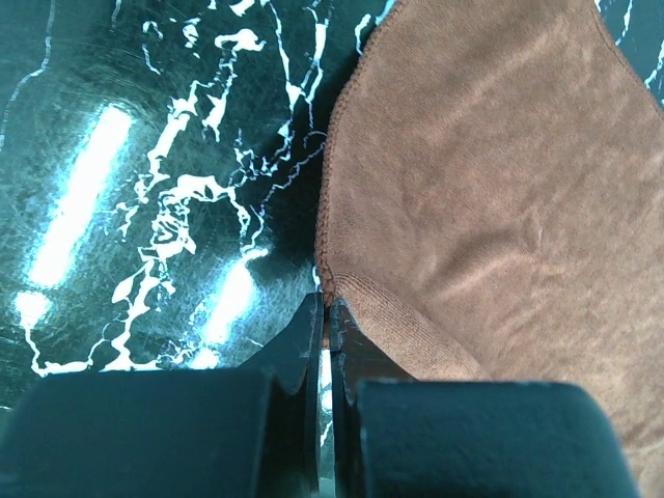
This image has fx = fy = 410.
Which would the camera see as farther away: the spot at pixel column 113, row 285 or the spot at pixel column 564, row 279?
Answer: the spot at pixel column 564, row 279
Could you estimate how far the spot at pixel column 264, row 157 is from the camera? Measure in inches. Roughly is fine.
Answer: 9 inches
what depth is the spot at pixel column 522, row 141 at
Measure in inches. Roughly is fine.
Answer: 11 inches
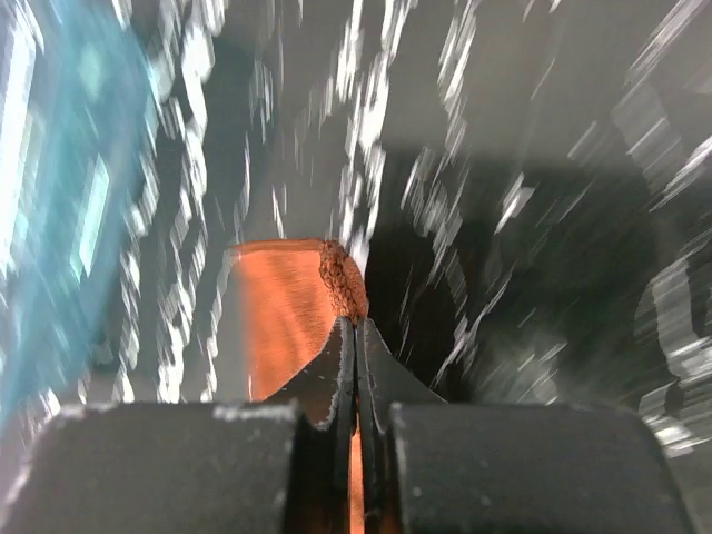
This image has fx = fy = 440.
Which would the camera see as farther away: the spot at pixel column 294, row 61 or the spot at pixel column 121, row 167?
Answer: the spot at pixel column 121, row 167
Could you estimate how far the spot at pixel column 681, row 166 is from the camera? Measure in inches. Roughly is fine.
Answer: 6 inches
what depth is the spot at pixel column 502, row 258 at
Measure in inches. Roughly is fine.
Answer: 7 inches
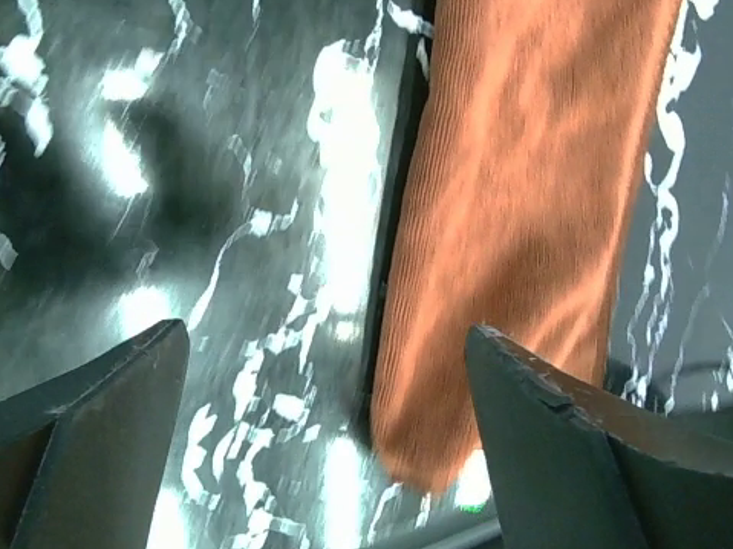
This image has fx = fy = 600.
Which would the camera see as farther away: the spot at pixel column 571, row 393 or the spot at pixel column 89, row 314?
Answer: the spot at pixel column 89, row 314
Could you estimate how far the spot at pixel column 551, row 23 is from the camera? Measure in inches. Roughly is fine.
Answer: 8 inches
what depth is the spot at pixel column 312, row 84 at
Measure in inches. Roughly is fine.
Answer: 7 inches
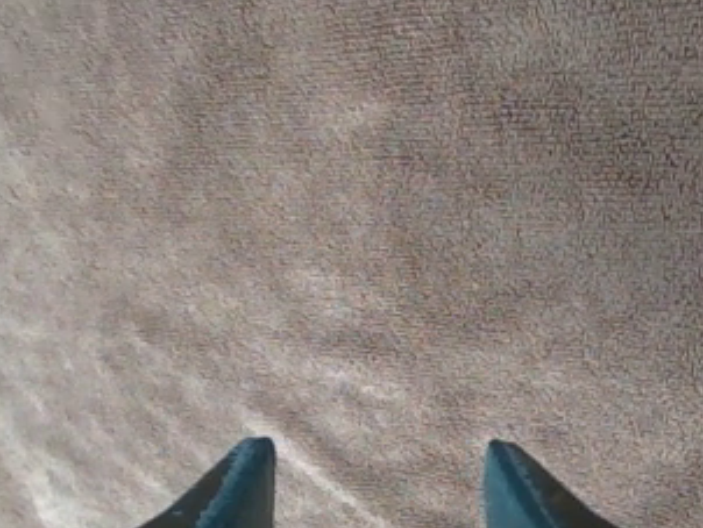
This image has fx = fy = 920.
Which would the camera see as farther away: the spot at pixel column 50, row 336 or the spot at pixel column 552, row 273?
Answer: the spot at pixel column 50, row 336
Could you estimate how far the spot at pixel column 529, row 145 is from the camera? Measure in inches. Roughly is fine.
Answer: 7 inches
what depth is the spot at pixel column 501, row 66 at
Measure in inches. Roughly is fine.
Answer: 6 inches
